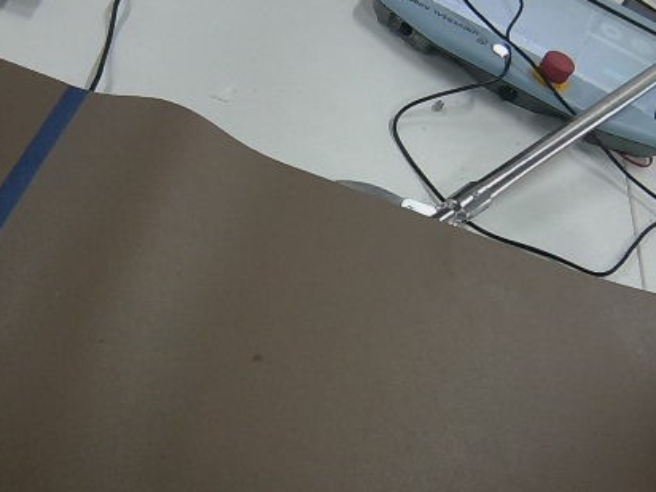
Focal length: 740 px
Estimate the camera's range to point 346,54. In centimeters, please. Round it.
65
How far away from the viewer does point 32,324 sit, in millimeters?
278
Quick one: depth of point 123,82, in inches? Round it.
21
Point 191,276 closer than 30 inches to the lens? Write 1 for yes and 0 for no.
1
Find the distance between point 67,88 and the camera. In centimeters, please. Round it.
36
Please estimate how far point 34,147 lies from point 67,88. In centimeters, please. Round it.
4
